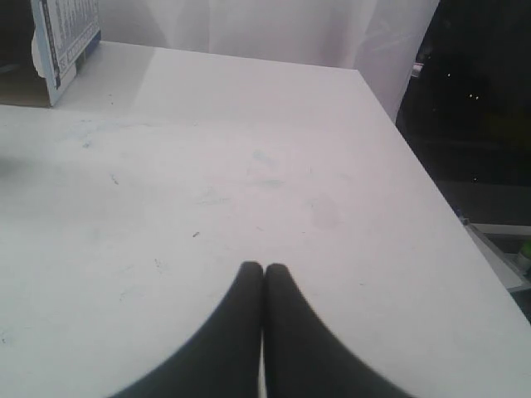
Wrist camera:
Operator: Tell me how to nudge the arm so it's aiming right at the box at (63, 42). Answer in inches. Round it.
Robot: Roughly 8 inches left and 2 inches up.
Operator: From the camera, how far is the box at (63, 42), in inches? Round it.
Robot: 17 inches from the camera.
